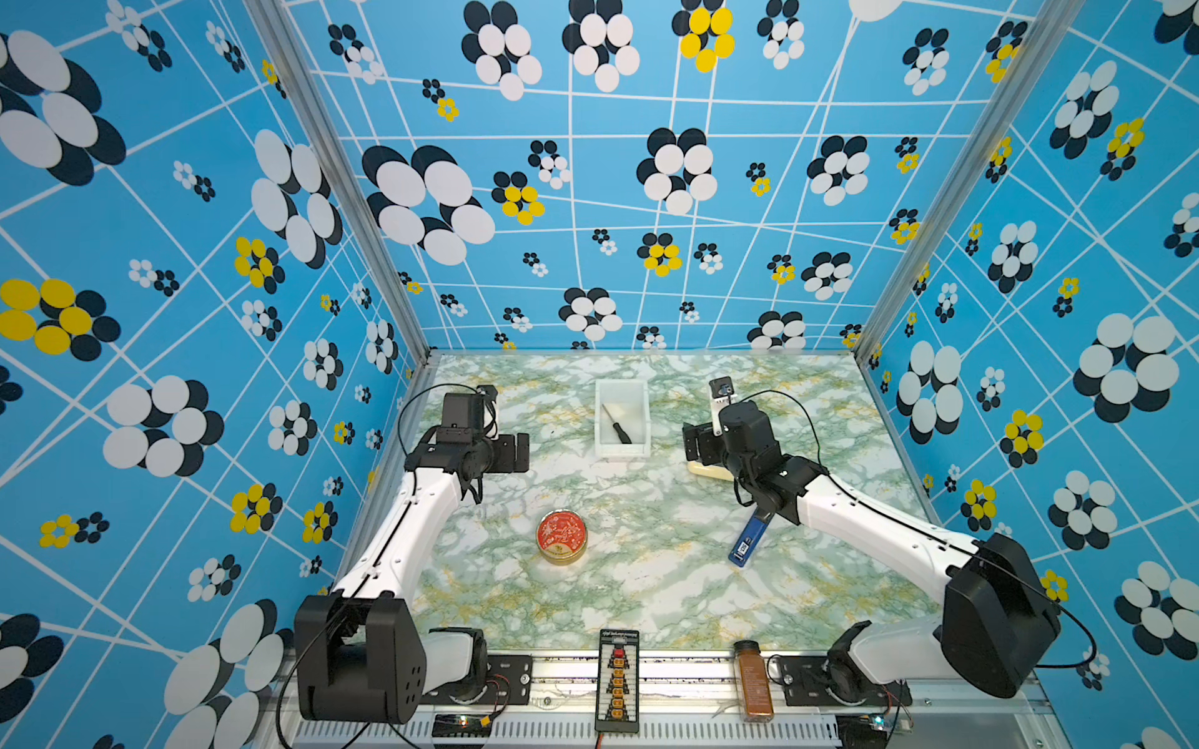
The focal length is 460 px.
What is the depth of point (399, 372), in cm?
117.1
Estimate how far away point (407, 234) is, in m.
0.999
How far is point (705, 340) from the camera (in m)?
1.246
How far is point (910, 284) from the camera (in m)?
1.053
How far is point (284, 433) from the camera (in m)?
0.768
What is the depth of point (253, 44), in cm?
69.9
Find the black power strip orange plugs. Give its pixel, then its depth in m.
(617, 711), 0.706 m
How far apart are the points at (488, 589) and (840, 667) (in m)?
0.590
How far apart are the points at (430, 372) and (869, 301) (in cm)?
113.0
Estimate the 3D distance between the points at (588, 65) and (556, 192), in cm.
22.5
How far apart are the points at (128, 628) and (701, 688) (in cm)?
76.9
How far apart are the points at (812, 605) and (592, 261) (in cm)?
83.1
